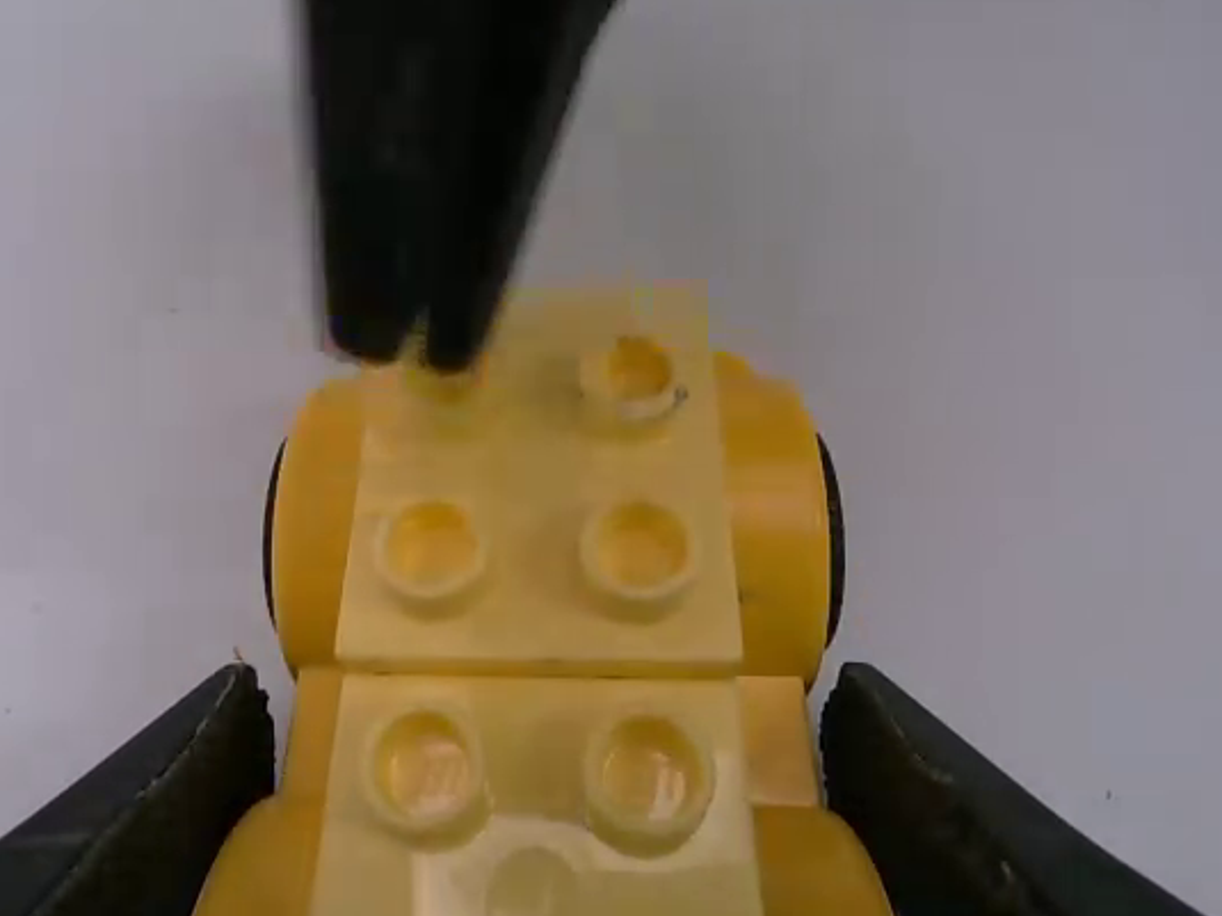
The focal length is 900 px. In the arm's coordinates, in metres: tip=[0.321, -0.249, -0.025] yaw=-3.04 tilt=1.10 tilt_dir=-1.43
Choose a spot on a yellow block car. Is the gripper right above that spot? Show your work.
Yellow block car: pixel (542, 606)
Where the gripper would land: (531, 720)
Gap right in the image ~ 0.004 m
Gap up in the image ~ -0.002 m
Image right, in the arm's axes = (cos(yaw), sin(yaw)) = (cos(-3.04), sin(-3.04)) = (-0.995, -0.101)
Image up, in the arm's axes = (-sin(yaw), cos(yaw)) = (0.101, -0.995)
Move = gap right * image right + gap up * image up = 0.004 * (-0.995, -0.101) + (-0.002) * (0.101, -0.995) = (-0.004, 0.002) m
Goal = tip + move = (0.321, -0.249) + (-0.004, 0.002) = (0.317, -0.247) m
Length of the move = sqrt((-0.004)**2 + 0.002**2) = 0.004 m
Lined up (within 0.02 m)? 0.004 < 0.02, so yes
